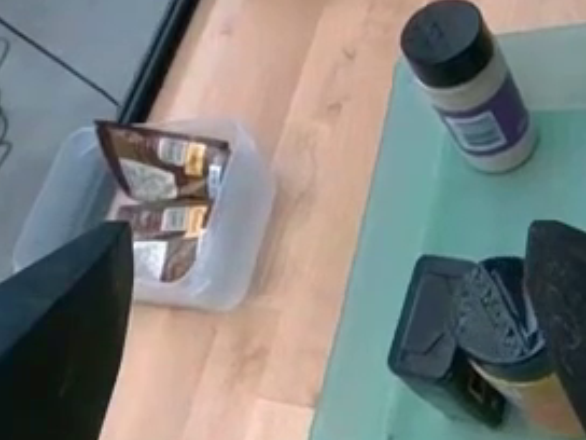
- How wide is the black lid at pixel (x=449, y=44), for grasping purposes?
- That'd be about 1.6 inches.
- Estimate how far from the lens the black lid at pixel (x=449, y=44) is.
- I'd estimate 14.0 inches.
